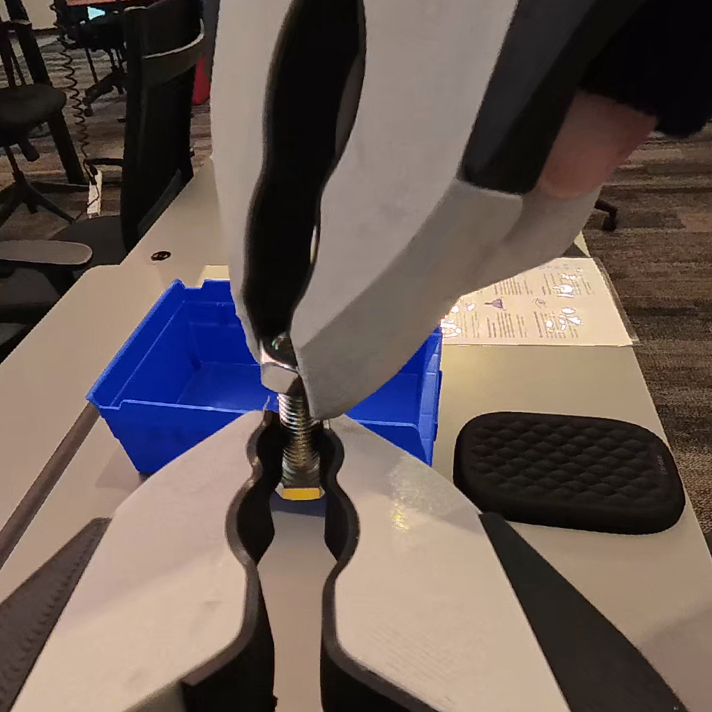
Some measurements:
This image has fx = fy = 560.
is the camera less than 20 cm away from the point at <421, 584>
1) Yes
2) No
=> 1
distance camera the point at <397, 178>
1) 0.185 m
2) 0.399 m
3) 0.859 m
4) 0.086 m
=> 4
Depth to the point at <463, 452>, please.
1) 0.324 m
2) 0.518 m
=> 2
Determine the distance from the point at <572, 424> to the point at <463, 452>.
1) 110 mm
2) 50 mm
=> 1
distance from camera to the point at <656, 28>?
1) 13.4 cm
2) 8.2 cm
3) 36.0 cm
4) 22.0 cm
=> 2
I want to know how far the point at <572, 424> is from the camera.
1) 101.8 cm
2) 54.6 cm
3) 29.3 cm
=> 2
